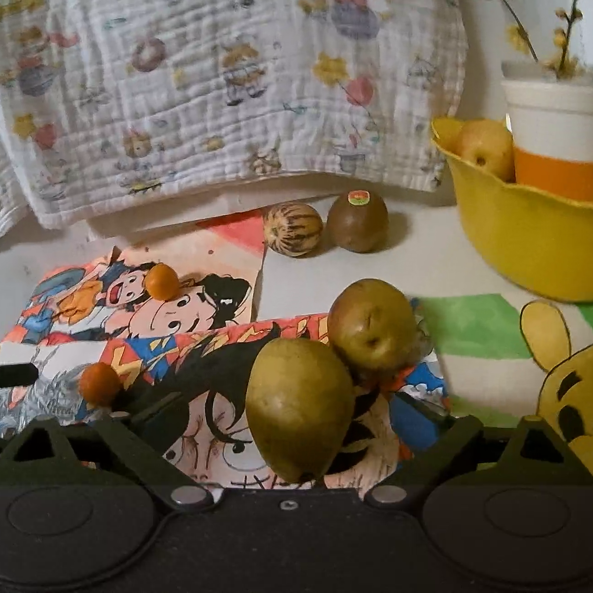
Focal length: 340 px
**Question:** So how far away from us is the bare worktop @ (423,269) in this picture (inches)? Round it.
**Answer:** Depth: 10 inches.

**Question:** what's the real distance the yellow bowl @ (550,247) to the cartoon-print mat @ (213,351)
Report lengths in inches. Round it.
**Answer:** 9 inches or so.

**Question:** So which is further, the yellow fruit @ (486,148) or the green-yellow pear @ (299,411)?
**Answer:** The yellow fruit is more distant.

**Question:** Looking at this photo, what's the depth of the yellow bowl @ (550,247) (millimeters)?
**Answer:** The yellow bowl @ (550,247) sits about 159 millimeters away.

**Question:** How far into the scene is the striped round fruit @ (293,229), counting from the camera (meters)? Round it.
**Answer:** Around 0.28 meters.

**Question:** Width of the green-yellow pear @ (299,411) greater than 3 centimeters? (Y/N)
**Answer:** Y

